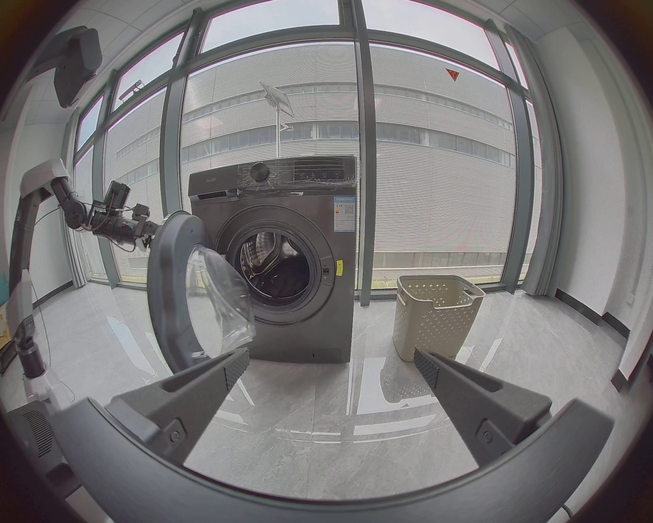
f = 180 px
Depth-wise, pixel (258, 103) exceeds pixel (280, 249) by 27 cm.
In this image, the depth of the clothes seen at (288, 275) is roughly 68 cm.
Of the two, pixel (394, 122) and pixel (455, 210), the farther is pixel (455, 210).
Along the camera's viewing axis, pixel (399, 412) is 49 cm out.
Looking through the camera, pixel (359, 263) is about 117 cm away.
